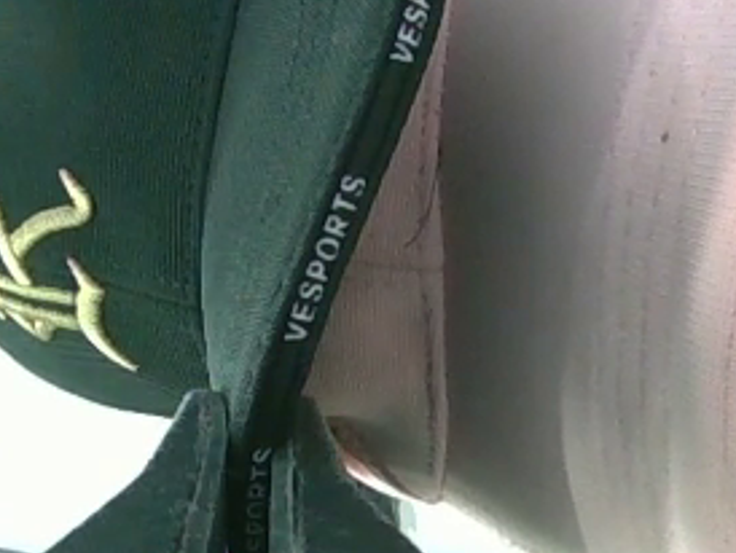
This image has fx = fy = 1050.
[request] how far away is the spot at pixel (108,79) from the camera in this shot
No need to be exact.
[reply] From where the picture was taken, the spot at pixel (108,79) is about 19 centimetres away.
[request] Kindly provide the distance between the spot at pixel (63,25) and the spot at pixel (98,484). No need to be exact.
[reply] Taking depth into account, the spot at pixel (63,25) and the spot at pixel (98,484) are 86 centimetres apart.
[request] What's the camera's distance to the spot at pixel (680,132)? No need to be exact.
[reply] The distance between the lens and the spot at pixel (680,132) is 16 centimetres.
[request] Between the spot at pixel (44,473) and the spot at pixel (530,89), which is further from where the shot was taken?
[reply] Depth comparison of the spot at pixel (530,89) and the spot at pixel (44,473): the farther is the spot at pixel (44,473).
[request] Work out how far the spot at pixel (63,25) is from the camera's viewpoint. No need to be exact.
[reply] From where the picture was taken, the spot at pixel (63,25) is about 19 centimetres away.
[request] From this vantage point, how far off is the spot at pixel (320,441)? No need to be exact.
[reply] The range from the camera to the spot at pixel (320,441) is 12 centimetres.
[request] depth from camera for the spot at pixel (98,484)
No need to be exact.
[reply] The camera sees the spot at pixel (98,484) at a depth of 99 centimetres.
